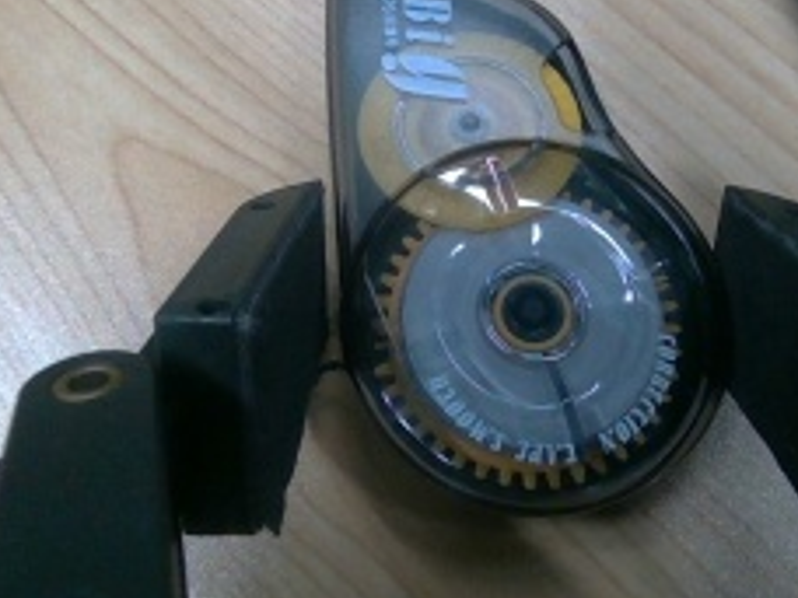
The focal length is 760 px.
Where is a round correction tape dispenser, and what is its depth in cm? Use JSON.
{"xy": [533, 309], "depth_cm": 8.1}
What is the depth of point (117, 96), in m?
0.120
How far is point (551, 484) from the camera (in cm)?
7.8
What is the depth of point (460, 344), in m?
0.080
